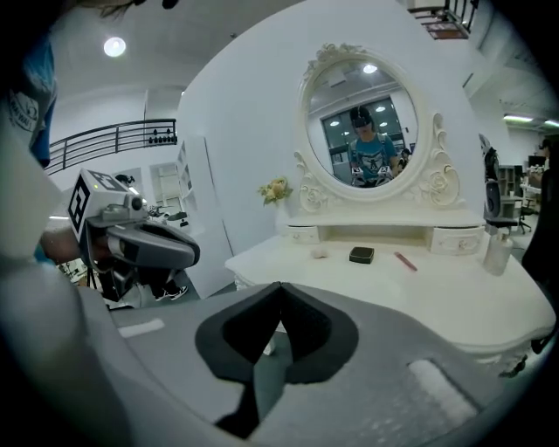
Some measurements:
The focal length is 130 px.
In this picture, how far from the camera is point (x=281, y=109)?
Options: 59 cm | 233 cm | 93 cm | 148 cm
59 cm
Could you figure out which of the compact @ (x=362, y=255) and point (x=238, y=223) is farther away?
Options: point (x=238, y=223) | the compact @ (x=362, y=255)
point (x=238, y=223)
Of point (x=345, y=249) and point (x=363, y=287), which lies nearer to the camera?
Options: point (x=345, y=249) | point (x=363, y=287)
point (x=363, y=287)
Between point (x=253, y=126) and point (x=369, y=216), which is further from where the shot was taken?
Options: point (x=369, y=216) | point (x=253, y=126)
point (x=253, y=126)
Please tell me the depth of point (x=227, y=190) as seen from the camera.
Options: 215 cm | 124 cm | 41 cm | 71 cm
124 cm
